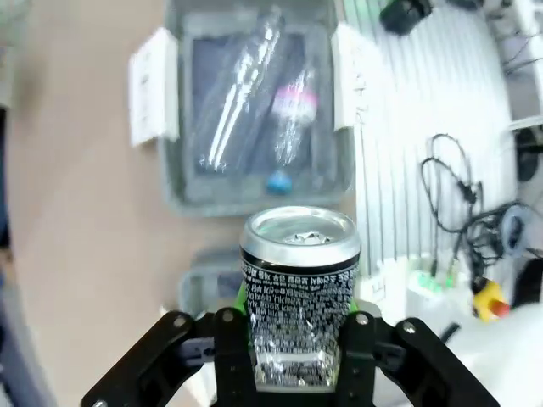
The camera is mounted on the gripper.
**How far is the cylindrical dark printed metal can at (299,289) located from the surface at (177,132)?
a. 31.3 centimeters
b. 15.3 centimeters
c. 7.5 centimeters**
a. 31.3 centimeters

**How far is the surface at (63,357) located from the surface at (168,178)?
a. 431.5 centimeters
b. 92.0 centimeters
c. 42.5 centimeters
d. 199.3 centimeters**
c. 42.5 centimeters

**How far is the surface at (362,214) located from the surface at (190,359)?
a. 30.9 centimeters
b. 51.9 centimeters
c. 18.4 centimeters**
b. 51.9 centimeters

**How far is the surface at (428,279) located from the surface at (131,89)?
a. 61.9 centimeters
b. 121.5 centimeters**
a. 61.9 centimeters

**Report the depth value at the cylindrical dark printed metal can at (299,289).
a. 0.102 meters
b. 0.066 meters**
a. 0.102 meters

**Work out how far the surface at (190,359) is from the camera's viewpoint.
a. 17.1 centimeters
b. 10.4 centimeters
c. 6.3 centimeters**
b. 10.4 centimeters

